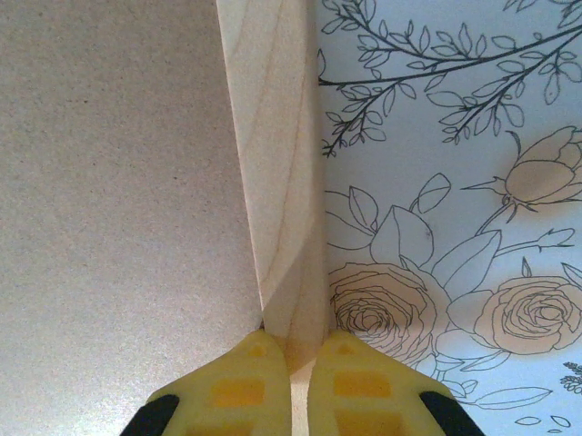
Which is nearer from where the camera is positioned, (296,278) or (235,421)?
(235,421)

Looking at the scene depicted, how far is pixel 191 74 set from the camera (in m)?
0.077

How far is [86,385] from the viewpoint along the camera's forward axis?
12.9 cm

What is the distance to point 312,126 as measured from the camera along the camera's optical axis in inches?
2.96

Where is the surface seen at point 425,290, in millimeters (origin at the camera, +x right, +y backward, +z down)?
(34, -93, 19)

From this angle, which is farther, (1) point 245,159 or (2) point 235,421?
(1) point 245,159

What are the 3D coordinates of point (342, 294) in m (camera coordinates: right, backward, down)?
(0.013, -0.097, 0.021)

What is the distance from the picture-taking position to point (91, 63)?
0.080 metres

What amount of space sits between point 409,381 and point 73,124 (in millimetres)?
96

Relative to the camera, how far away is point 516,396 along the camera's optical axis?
4.06 inches

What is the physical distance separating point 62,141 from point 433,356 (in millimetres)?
116

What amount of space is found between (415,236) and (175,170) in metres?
0.061

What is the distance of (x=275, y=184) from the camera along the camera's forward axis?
8.1 centimetres

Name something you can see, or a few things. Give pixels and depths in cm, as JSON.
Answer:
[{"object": "board", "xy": [118, 182], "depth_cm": 9.2}]

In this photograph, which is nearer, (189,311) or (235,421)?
(235,421)

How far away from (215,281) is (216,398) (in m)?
0.039

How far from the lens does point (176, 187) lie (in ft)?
0.294

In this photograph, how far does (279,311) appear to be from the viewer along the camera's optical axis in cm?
9.2
